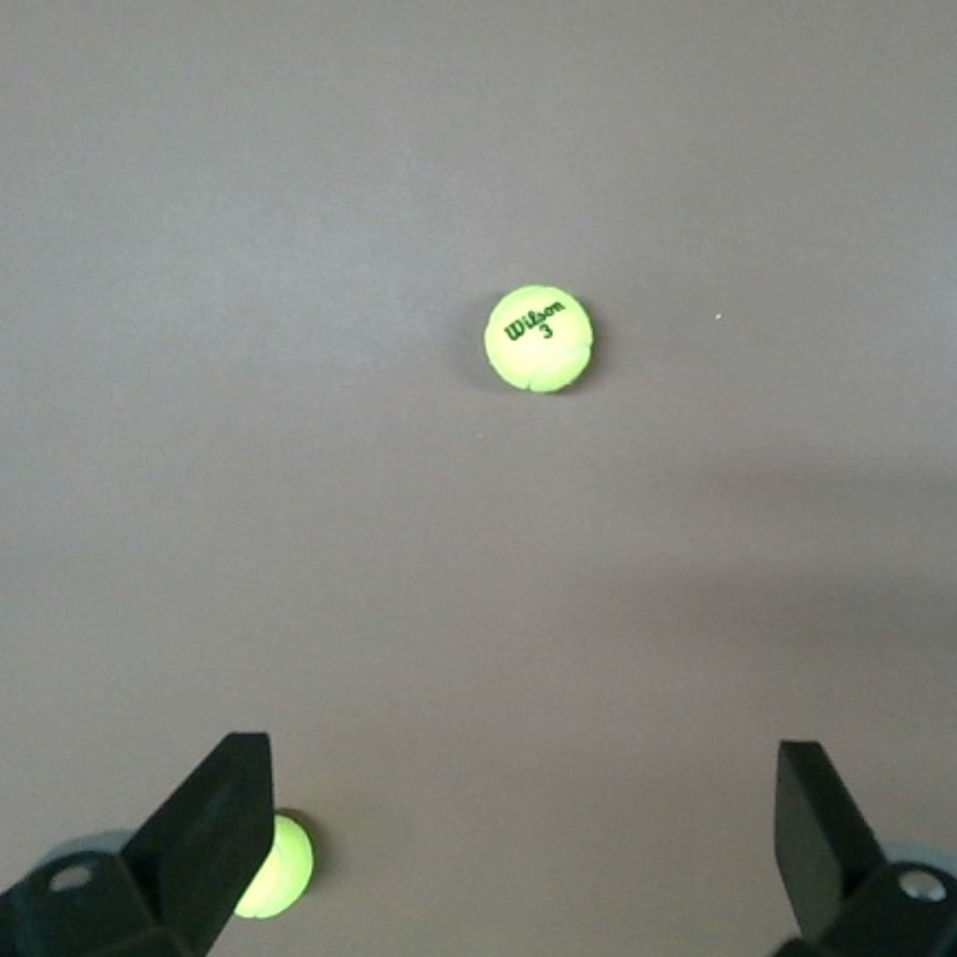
Q: Looking at the picture, what's the actual width of the tennis ball seen at 540,328? Reply in plain English.
A: I'd say 6.7 centimetres.
Q: Tell me the distance from the viewpoint to the tennis ball seen at 540,328. Reply in plain English.
A: That's 53.2 centimetres.
